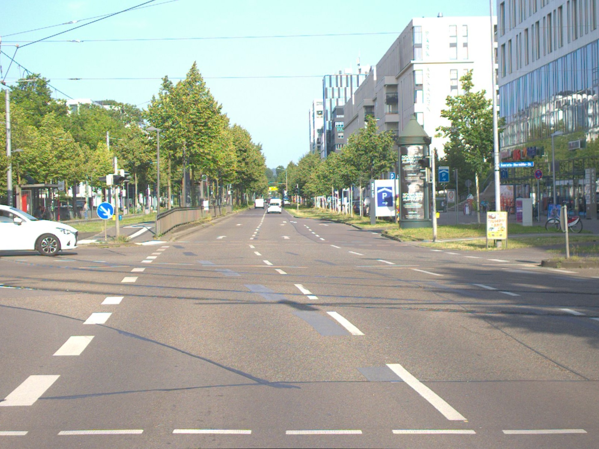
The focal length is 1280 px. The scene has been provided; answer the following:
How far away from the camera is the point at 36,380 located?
10.6m

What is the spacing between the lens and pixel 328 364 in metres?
11.4

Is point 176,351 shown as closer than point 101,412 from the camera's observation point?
No

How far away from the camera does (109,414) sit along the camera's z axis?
8903 millimetres

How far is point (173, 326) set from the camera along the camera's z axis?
14759mm

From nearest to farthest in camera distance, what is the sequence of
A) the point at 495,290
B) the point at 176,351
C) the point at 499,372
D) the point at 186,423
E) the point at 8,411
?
the point at 186,423 → the point at 8,411 → the point at 499,372 → the point at 176,351 → the point at 495,290

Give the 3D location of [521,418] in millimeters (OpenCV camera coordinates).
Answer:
(1518, 1320, 8802)

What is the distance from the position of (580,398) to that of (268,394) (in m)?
2.35

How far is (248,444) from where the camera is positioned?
7854mm

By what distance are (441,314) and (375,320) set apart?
4.76ft

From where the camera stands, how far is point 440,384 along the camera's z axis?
10321 mm

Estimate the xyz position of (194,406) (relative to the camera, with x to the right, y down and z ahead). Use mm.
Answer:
(-770, 1329, 9438)

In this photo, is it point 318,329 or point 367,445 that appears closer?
point 367,445

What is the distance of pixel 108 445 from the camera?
781 cm

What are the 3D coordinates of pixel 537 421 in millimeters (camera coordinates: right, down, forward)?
(1613, 1329, 8728)

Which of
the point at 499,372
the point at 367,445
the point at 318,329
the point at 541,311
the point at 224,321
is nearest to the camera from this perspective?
the point at 367,445

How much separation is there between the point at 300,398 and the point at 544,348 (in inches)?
145

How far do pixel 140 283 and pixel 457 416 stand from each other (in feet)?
47.5

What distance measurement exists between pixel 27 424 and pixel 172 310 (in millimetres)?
8454

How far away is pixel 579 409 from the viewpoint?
9218 millimetres

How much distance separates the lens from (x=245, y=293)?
20004mm

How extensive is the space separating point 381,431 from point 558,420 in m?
1.32

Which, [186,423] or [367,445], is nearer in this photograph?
[367,445]
